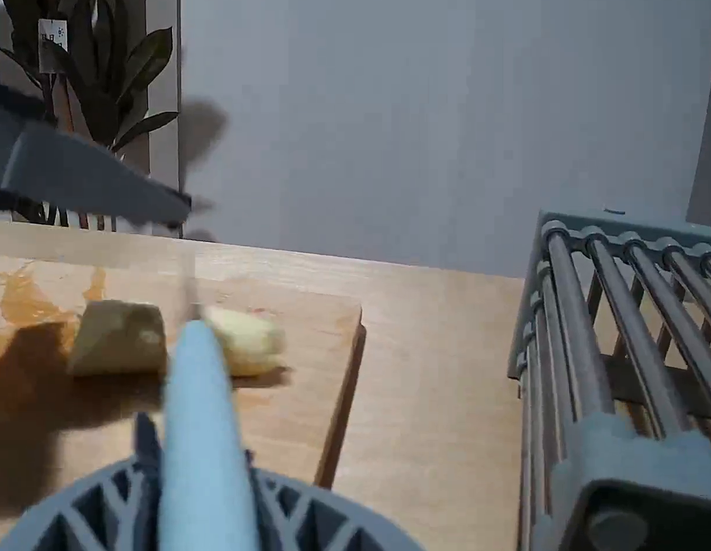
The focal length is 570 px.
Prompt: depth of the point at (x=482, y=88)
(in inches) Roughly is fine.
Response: The camera is 52in from the point at (x=482, y=88).

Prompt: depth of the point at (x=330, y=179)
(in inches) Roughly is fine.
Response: The camera is 64in from the point at (x=330, y=179).

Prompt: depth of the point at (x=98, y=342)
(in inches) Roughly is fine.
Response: The camera is 9in from the point at (x=98, y=342).

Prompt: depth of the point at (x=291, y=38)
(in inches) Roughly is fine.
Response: The camera is 60in from the point at (x=291, y=38).

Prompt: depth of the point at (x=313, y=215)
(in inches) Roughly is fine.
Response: The camera is 65in from the point at (x=313, y=215).

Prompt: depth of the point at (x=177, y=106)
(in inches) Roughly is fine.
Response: The camera is 64in from the point at (x=177, y=106).

